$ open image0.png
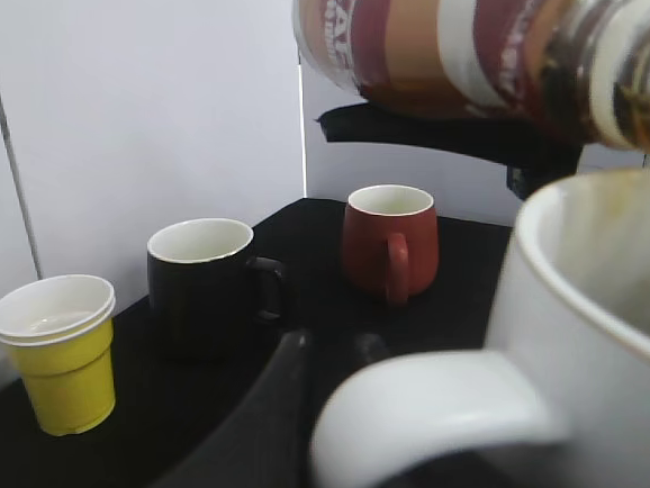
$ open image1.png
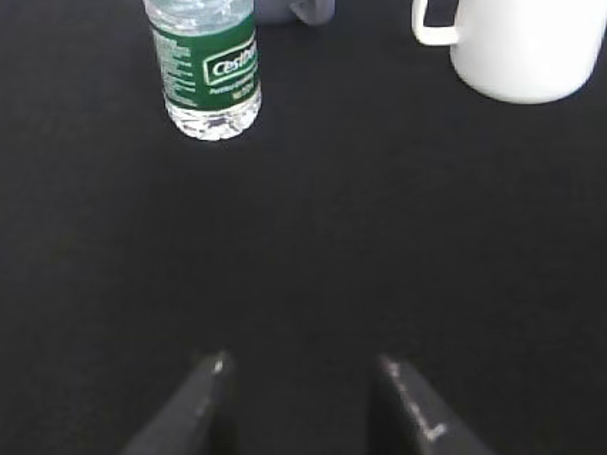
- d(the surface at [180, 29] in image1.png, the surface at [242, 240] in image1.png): 11 cm.
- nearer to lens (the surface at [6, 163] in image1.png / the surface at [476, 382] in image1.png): The surface at [476, 382] in image1.png.
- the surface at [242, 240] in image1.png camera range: 36 cm.
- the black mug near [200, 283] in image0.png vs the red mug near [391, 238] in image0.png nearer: The black mug.
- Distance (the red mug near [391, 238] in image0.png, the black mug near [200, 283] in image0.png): 16 cm.
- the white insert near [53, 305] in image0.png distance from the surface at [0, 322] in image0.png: 4 cm.
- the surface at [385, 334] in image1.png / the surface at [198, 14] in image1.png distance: 18 cm.
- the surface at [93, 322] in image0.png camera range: 33 cm.
